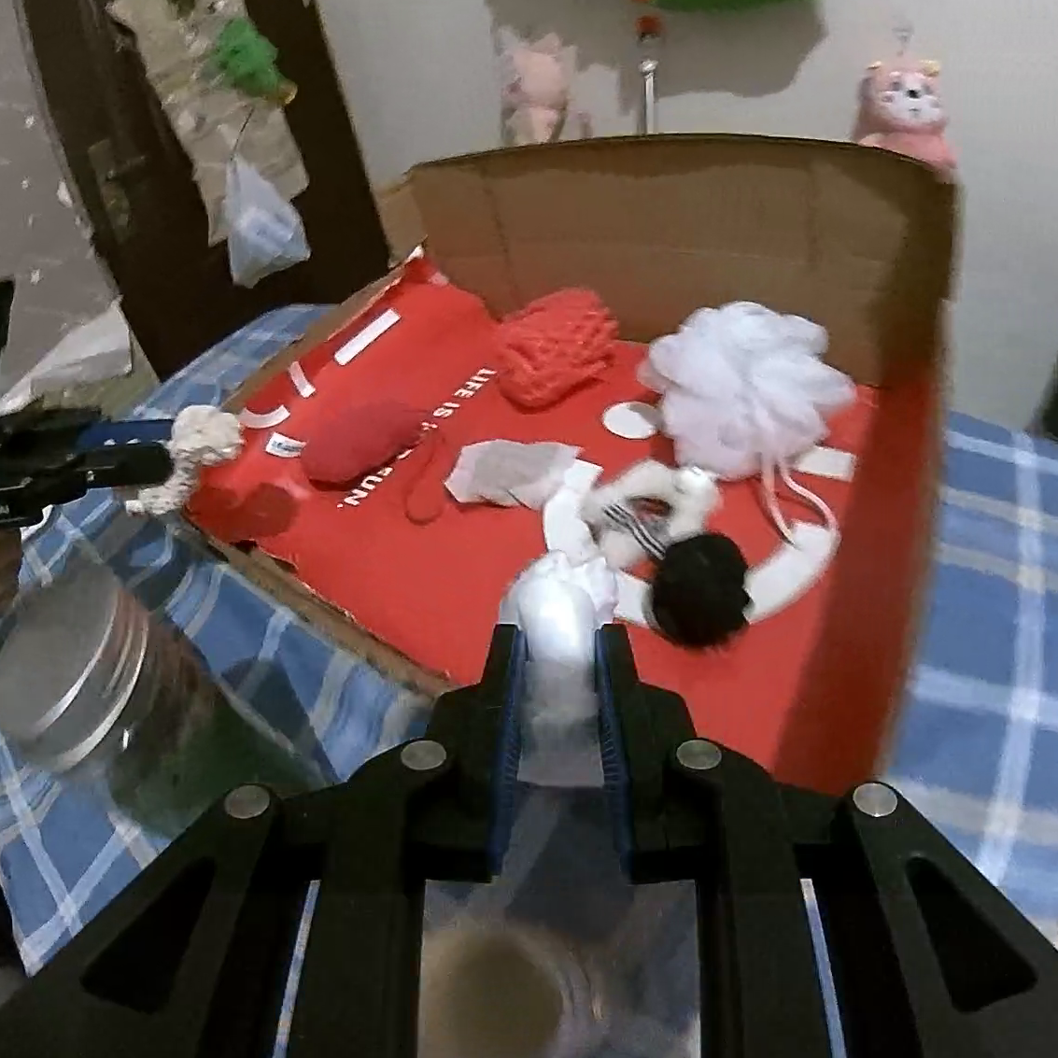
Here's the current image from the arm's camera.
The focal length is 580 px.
Q: If the black pom-pom at pixel [701, 598] were shoved straight toward the white cotton wad at pixel [204, 433], which way would it slide in the camera's view, left or right?
A: left
Q: If x-coordinates increased from the right edge toward the left edge, would the black pom-pom at pixel [701, 598] have a higher x-coordinate than the white cotton wad at pixel [204, 433]?
A: no
